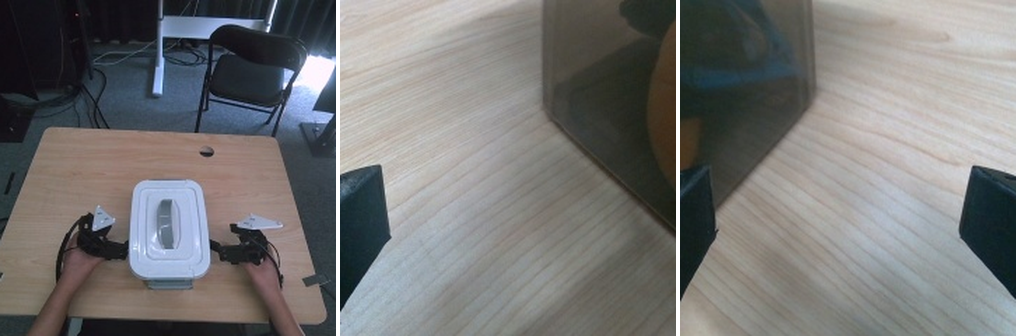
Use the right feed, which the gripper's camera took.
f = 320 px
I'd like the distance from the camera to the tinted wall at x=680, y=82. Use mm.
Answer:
111
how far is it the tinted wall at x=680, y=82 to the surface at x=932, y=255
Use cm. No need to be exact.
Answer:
12
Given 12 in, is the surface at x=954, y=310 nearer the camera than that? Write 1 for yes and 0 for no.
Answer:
1
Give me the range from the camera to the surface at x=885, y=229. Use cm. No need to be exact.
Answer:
14
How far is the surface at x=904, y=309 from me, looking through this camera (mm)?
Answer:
124
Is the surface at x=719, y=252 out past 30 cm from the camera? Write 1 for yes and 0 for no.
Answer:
0
